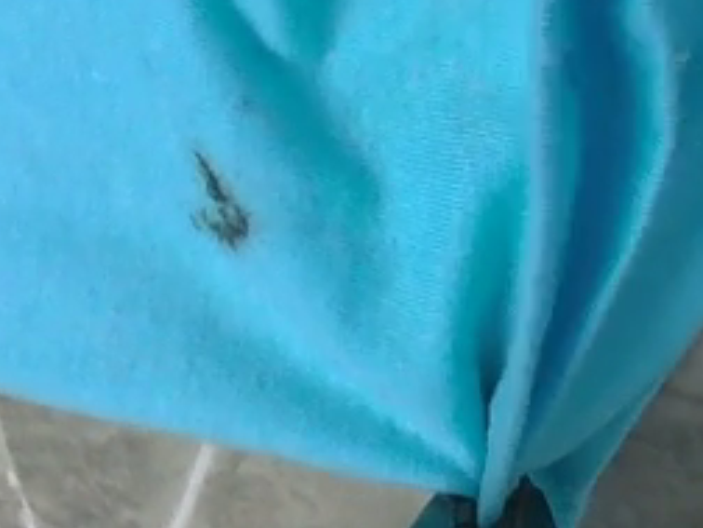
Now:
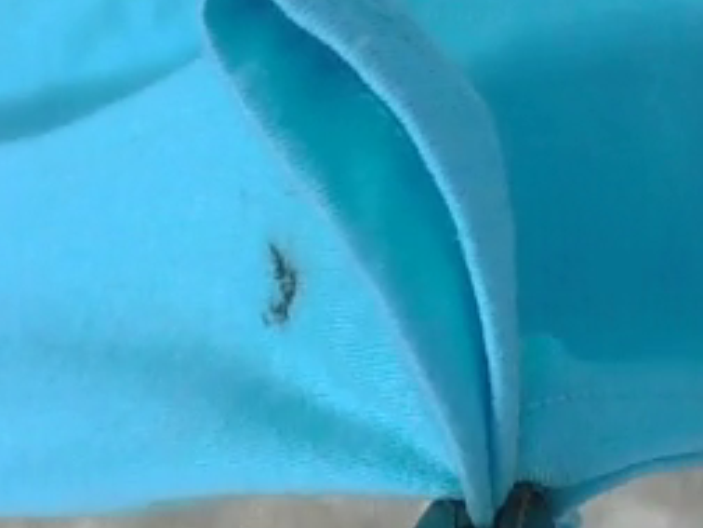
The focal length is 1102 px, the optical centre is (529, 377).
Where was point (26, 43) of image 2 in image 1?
out of view
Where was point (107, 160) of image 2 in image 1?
out of view
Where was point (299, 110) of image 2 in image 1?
moved
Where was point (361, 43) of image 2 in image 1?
moved
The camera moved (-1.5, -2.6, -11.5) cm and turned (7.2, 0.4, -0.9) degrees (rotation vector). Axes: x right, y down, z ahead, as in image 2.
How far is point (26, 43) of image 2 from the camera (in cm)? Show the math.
Same point in image 1: out of view, so can't triangulate
Depth by eye ~ 24.3 cm
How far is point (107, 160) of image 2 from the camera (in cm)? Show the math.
Same point in image 1: out of view, so can't triangulate
Depth by eye ~ 24.0 cm
